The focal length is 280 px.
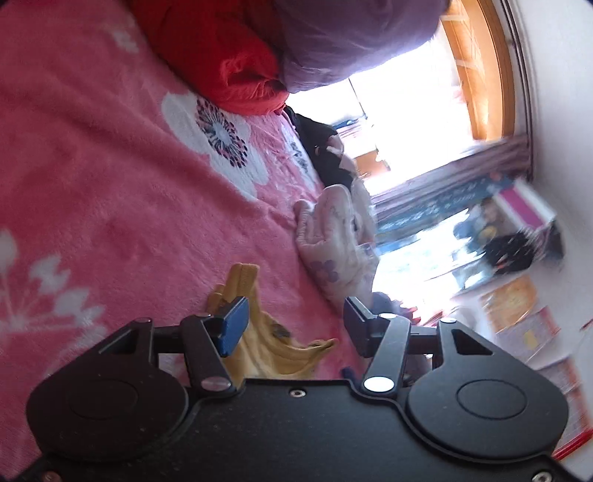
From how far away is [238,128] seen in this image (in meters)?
0.400

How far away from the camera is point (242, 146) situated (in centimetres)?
38.7

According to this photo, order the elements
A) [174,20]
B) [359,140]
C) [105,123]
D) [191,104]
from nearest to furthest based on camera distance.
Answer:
[105,123], [174,20], [191,104], [359,140]

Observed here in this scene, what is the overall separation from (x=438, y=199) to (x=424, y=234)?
348 millimetres

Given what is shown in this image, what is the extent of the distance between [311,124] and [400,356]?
3.455ft

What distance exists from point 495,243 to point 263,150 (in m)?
1.665

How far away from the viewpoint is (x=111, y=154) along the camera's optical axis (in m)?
0.145

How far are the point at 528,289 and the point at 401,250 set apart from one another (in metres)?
1.103

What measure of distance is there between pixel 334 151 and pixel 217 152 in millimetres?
702

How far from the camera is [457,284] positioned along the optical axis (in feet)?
5.793

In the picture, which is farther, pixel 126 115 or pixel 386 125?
pixel 386 125

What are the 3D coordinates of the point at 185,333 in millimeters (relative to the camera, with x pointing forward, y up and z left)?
(85, -32, 38)

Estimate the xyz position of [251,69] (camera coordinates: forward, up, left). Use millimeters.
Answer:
(343, 246, 67)

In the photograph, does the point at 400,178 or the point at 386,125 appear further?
the point at 386,125

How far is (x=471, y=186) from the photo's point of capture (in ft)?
6.561

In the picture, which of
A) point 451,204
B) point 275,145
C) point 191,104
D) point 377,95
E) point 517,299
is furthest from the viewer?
point 377,95

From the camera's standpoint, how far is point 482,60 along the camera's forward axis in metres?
1.616

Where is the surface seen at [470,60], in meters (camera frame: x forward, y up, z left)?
(2.164, 2.007, -1.941)

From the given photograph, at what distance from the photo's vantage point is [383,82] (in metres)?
2.702

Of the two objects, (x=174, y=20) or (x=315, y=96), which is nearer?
(x=174, y=20)

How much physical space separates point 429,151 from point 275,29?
3.128m

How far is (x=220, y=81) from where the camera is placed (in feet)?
0.942

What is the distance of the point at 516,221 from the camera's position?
157.0cm
